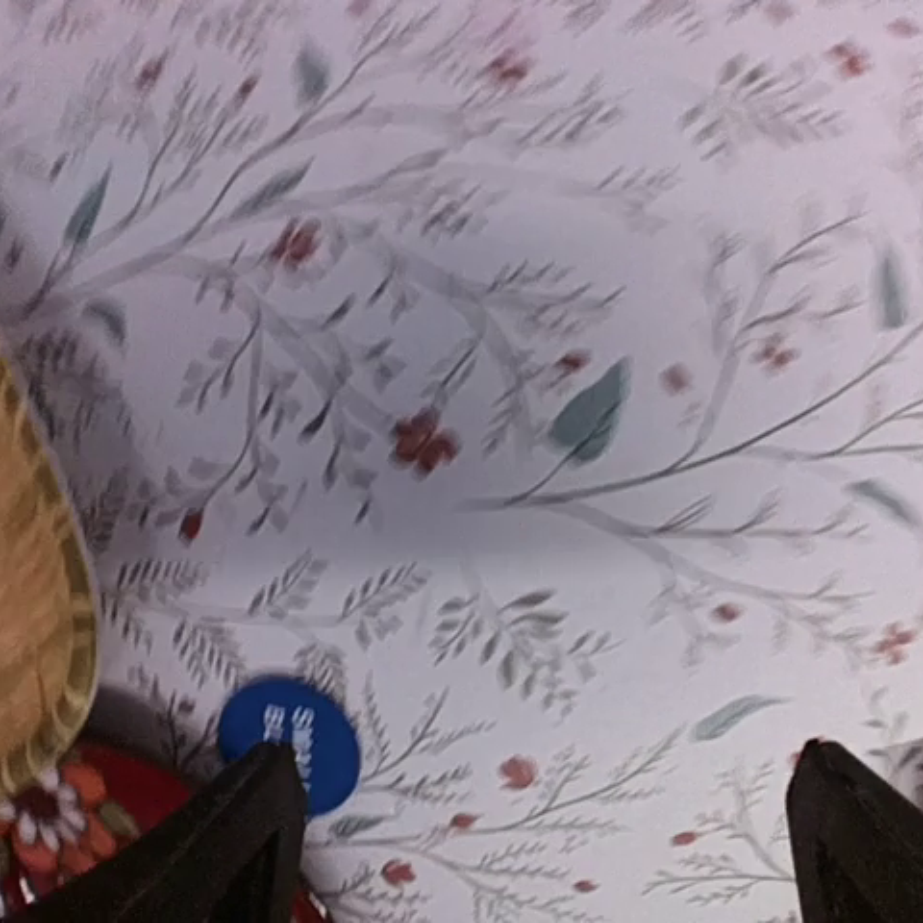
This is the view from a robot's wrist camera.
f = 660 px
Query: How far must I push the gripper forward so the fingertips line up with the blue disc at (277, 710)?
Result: Around 6.7 cm forward.
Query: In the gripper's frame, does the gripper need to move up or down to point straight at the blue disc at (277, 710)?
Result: It's down in the gripper's frame.
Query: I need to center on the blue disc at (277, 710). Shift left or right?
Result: Pretty sure it's left.
